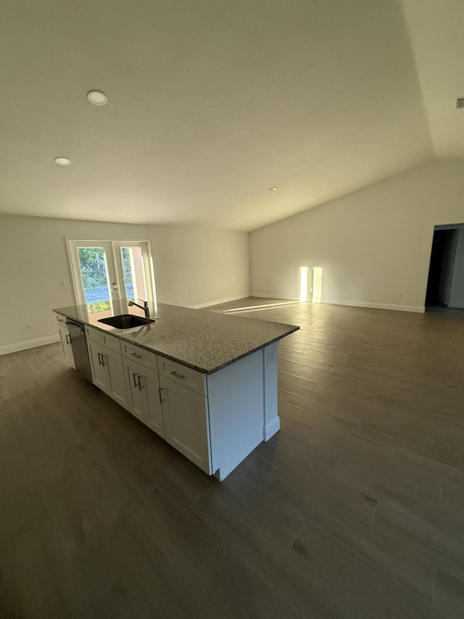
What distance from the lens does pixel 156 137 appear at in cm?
277

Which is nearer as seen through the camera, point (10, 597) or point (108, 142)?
point (10, 597)

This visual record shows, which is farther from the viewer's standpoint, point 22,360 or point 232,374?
point 22,360

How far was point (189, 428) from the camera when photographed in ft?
5.23

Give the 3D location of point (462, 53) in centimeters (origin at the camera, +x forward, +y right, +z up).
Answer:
(233, 218, 241)

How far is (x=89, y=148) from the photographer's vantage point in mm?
2717

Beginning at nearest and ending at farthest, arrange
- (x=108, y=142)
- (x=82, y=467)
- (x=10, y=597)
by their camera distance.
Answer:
(x=10, y=597) → (x=82, y=467) → (x=108, y=142)

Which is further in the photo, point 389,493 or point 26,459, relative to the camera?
point 26,459

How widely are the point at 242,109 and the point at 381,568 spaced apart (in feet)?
12.1

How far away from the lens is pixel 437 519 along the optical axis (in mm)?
1345

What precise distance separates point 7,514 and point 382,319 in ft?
19.8

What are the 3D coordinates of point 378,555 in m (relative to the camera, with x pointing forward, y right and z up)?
(1.19, 0.71, -1.19)

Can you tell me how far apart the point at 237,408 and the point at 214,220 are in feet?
18.1

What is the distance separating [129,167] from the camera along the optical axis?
3.23 metres

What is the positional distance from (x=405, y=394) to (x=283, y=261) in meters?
5.78

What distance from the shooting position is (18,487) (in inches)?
65.4

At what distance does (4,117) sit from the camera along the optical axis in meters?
2.13

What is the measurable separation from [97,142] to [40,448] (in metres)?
2.99

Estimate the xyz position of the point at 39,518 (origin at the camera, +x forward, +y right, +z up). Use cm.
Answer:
(145, -113, -122)

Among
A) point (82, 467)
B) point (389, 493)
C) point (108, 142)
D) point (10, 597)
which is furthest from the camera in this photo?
point (108, 142)

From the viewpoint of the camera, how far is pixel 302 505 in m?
1.45

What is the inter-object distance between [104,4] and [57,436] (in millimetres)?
3104

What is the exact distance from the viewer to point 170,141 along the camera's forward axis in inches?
114
